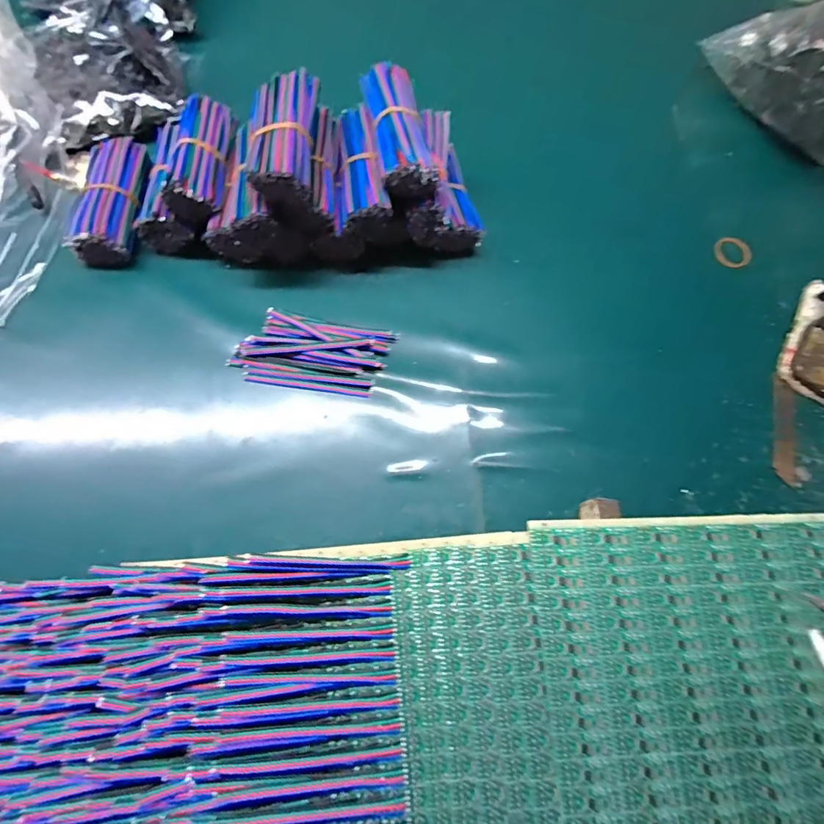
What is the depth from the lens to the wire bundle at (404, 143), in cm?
34.5
